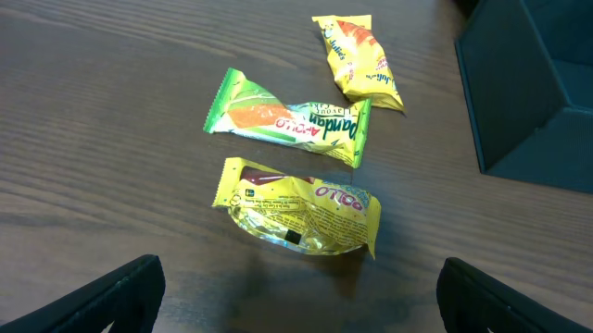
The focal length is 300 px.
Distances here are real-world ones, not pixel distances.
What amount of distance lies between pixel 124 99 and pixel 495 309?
27.6cm

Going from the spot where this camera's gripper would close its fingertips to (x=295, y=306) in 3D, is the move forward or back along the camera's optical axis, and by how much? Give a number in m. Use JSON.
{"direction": "forward", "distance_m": 0.083}

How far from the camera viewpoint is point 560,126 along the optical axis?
0.608 feet

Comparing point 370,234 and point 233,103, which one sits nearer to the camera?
point 370,234

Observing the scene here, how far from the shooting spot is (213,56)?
0.29m

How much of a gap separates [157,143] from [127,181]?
0.118 ft

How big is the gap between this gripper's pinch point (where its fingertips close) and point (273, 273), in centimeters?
9.9

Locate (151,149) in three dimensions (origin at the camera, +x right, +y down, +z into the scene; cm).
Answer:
(-11.1, -1.3, 22.6)

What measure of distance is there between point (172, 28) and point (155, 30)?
0.67 inches

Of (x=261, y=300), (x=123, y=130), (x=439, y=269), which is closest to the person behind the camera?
(x=261, y=300)

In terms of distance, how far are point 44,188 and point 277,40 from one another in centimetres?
23.5

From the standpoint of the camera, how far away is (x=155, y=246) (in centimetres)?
18.8

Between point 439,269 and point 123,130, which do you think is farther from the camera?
point 123,130

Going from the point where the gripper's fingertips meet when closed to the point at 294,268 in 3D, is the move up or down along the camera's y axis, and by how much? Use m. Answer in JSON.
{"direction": "down", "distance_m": 0.031}

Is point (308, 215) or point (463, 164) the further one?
point (463, 164)

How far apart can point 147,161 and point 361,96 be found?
17.7 cm

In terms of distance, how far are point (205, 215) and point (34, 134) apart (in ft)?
0.48

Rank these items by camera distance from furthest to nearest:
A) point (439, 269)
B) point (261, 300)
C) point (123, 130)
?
point (123, 130) → point (439, 269) → point (261, 300)

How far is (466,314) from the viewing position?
3.17 inches

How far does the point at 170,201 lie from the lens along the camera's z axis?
20.5 centimetres

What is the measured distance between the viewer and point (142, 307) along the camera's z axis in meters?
0.08

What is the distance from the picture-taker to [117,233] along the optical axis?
0.19m

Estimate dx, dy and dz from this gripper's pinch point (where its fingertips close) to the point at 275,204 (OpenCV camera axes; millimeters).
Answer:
(-14, -10, 95)

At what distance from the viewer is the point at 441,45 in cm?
33.3

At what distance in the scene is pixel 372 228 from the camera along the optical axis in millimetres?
186

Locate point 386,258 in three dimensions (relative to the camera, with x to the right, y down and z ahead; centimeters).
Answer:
(5.8, 6.1, 20.0)

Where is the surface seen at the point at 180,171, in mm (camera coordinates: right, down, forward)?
(-86, 3, 218)
